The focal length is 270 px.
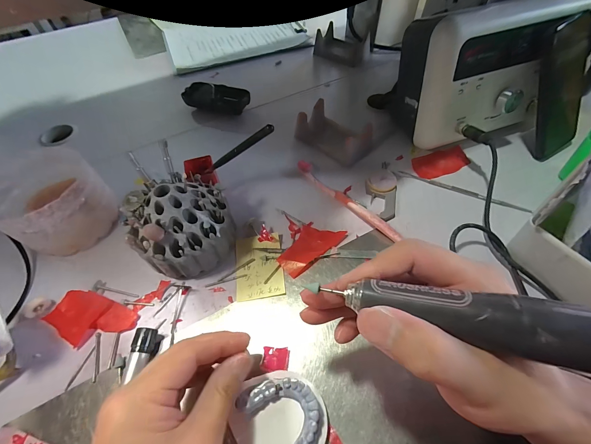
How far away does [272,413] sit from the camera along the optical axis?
0.700ft

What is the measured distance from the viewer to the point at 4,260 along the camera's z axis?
36.1 centimetres

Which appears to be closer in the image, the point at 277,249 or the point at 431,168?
the point at 277,249

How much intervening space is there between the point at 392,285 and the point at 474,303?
36 mm

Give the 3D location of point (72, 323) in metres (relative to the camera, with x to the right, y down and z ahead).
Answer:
(-0.219, 0.100, 0.268)

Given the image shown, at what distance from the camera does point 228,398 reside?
0.177 meters

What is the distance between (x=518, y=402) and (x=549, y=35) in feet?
1.311

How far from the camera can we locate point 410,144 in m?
0.401

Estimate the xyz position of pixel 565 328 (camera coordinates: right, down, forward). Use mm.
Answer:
(109, 43, 110)

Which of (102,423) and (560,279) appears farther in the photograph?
(560,279)

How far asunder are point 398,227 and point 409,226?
0.013 meters

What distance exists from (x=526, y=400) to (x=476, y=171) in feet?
1.070

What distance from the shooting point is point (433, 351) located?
0.380 feet

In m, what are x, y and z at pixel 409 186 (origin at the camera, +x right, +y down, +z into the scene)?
(0.151, -0.047, 0.361)

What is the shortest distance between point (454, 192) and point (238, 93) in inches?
14.15

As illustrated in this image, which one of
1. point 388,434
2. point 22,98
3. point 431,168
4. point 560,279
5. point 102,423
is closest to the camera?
point 102,423

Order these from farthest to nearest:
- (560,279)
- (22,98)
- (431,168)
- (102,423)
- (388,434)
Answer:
1. (22,98)
2. (431,168)
3. (560,279)
4. (388,434)
5. (102,423)

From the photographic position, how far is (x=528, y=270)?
0.926ft

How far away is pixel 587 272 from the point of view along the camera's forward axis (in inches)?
8.90

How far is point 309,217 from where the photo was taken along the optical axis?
33.7 centimetres

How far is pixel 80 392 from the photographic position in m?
0.237

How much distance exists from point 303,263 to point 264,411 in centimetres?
13.6

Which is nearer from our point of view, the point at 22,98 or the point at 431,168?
the point at 431,168
